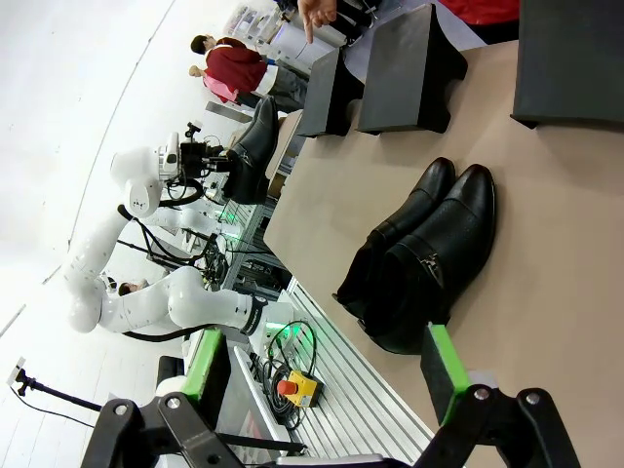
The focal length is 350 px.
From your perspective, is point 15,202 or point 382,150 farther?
point 15,202

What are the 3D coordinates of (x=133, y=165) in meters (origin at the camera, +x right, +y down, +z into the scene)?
(-0.428, -0.180, 0.755)

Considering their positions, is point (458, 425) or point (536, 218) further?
point (536, 218)

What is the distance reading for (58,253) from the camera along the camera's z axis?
11.722 feet

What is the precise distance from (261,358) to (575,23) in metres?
1.139

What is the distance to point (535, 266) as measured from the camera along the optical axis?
0.343 m

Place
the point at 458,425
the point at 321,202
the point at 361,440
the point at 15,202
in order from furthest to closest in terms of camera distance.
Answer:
1. the point at 15,202
2. the point at 321,202
3. the point at 361,440
4. the point at 458,425

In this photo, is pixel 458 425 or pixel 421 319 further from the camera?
pixel 421 319

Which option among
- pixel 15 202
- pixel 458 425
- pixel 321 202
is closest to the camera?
pixel 458 425

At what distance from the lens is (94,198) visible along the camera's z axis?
3692 mm

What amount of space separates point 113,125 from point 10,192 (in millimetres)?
1609

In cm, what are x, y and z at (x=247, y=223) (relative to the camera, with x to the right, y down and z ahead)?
(-38.3, -10.0, 203.8)

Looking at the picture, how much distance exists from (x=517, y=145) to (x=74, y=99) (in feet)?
15.103

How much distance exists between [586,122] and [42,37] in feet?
16.924

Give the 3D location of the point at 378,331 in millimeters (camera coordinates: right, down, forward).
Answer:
(82, 113, 423)

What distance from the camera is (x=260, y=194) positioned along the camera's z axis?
873 mm

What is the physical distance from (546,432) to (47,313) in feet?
12.643

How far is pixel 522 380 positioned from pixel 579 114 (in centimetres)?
28.6

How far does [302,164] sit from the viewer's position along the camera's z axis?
1136mm

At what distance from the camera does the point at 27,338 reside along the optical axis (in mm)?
2295

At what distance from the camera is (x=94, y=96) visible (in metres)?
3.461

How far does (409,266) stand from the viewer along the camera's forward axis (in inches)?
16.00

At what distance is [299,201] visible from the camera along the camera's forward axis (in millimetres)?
1048
